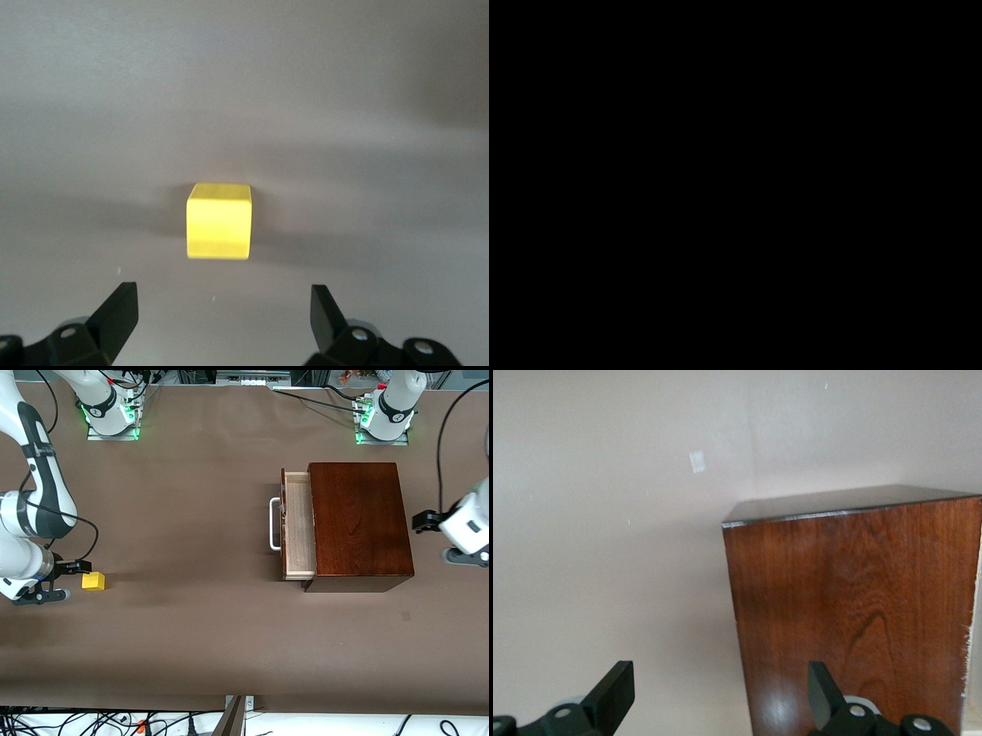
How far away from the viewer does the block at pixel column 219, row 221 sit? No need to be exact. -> 23 centimetres
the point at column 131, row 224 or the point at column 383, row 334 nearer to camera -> the point at column 131, row 224
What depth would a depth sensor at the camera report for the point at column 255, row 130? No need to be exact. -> 26 centimetres
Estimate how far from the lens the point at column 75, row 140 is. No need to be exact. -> 26 centimetres
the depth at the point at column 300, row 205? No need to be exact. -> 28 centimetres
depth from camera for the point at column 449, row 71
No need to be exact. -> 25 centimetres
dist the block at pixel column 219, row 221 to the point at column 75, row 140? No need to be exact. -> 15 centimetres
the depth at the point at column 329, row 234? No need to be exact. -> 29 centimetres
